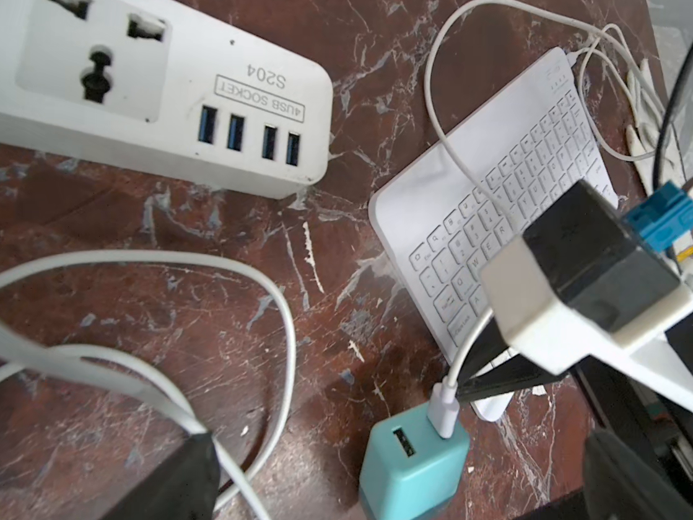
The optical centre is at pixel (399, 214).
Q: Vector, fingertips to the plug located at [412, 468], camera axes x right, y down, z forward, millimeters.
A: [5, 42, 69]
